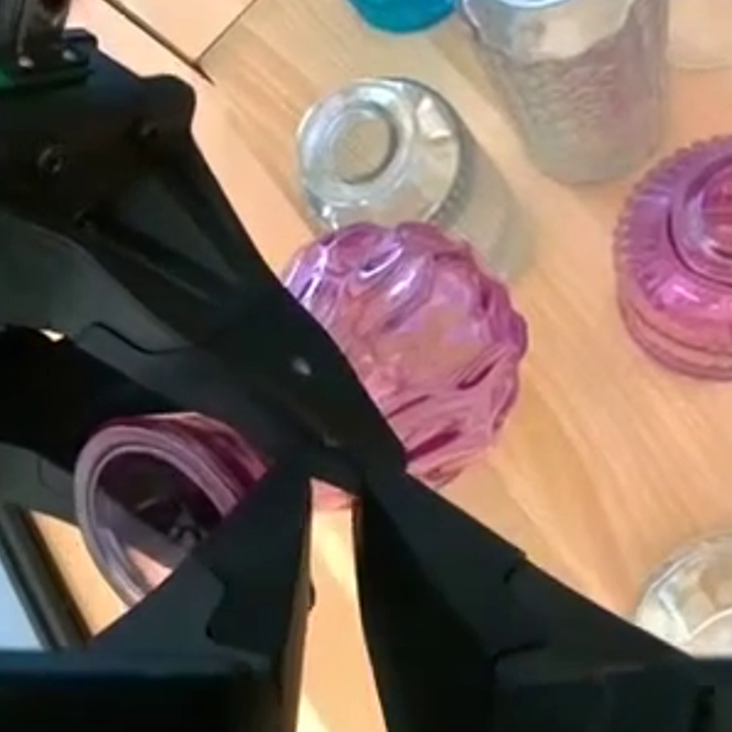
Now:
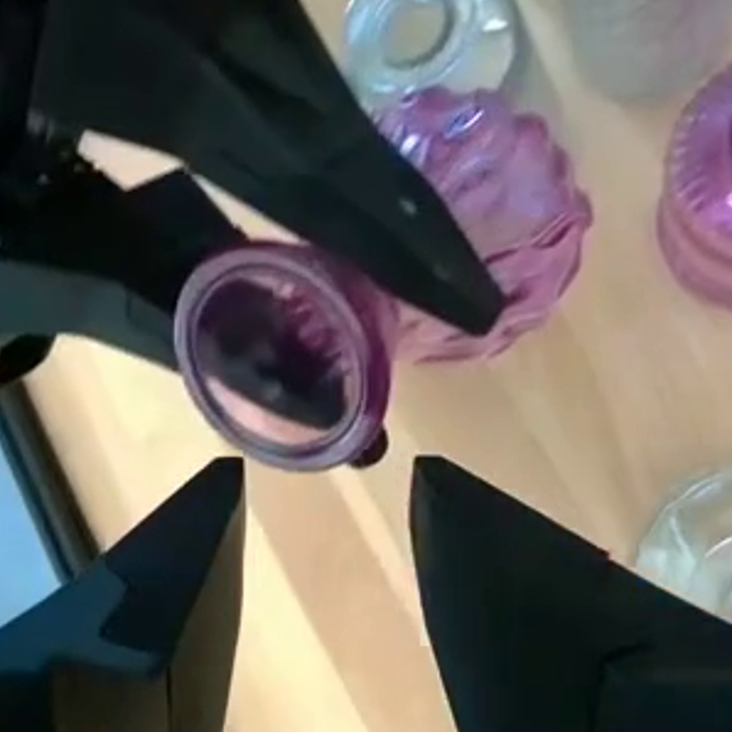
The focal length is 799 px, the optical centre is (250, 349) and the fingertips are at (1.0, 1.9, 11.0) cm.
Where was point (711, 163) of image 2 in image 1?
[653, 256]
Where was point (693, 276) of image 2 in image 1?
[657, 351]
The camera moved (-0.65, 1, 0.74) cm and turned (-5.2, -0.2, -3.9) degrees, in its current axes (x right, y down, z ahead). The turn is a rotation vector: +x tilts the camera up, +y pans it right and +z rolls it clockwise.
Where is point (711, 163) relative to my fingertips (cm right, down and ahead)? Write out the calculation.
In image 1: (653, 256)
Lens distortion: small
Without the rotation = (653, 256) rotated by (5.2, 0.2, 3.9) degrees = (670, 210)
Disparity in y = 210 − 163 = 47 px
Pixels from centre = 210 − 349 = -139 px
Depth = (focal length × move down − pixels from centre × move ahead) ÷ disparity = (799 × 1 − (-139) × 0.74) ÷ 47 = (799 − (-102.86)) ÷ 47 = 901.86 ÷ 47 = 19.2 cm
Right of the camera = (x − centre x) × depth ÷ focal length = (711 − 250) × 19.2 ÷ 799 = 11.1 cm
Down from the camera = (y − centre y) × depth ÷ focal length = (163 − 349) × 19.2 ÷ 799 = -4.5 cm
From the fingertips = (right, down, depth) − fingertips = (11.1, -4.5, 19.2) − (1.0, 1.9, 11.0) = (10.1, -6.4, 8.2) cm
Between the fingers? no
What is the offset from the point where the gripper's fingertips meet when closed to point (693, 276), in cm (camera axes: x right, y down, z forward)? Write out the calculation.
In image 1: (657, 351)
Lens distortion: small
Without the rotation = (657, 351) rotated by (5.2, 0.2, 3.9) degrees = (663, 306)
Disparity in x = 663 − 693 = -30 px
Pixels from centre = 663 − 250 = 413 px
Depth = (focal length × move right − pixels from centre × move ahead) ÷ disparity = (799 × (-0.65) − 413 × 0.74) ÷ (-30) = (-519.35 − 305.62) ÷ (-30) = -824.97 ÷ (-30) = 27.5 cm
Right of the camera ≈ 15.4 cm
Down from the camera ≈ -2.6 cm
From the fingertips = (right, down, depth) − fingertips = (15.4, -2.6, 27.5) − (1.0, 1.9, 11.0) = (14.4, -4.5, 16.5) cm
Between the fingers? no
